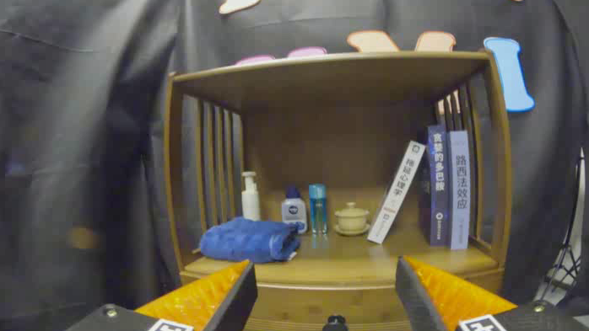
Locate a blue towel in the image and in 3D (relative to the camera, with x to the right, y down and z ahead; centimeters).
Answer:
(249,240), at (-8.4, 15.6, 48.2)

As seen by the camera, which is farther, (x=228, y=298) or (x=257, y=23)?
(x=257, y=23)

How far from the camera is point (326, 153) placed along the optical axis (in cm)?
73.5

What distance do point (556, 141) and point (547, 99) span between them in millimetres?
169

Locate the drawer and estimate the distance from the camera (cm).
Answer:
(330, 312), 37.2 cm

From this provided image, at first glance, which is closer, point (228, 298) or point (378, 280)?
point (228, 298)

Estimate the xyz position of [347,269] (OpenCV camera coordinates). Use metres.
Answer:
(0.086, 0.206, 0.440)

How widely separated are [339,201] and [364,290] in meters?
0.379

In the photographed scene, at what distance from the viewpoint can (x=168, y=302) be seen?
0.092m

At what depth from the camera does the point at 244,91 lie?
534mm

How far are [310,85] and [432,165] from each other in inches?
11.55

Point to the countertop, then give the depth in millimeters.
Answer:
[339, 261], 479 millimeters

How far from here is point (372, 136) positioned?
0.708 m

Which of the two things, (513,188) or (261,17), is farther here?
(261,17)

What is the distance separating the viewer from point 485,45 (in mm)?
672

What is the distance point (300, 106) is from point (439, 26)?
0.569 meters

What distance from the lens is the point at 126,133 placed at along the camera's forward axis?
0.745m

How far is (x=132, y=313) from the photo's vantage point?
0.238 ft

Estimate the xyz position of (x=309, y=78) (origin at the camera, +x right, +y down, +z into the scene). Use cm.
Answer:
(2.3, -17.5, 46.4)

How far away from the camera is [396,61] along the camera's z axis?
1.216ft
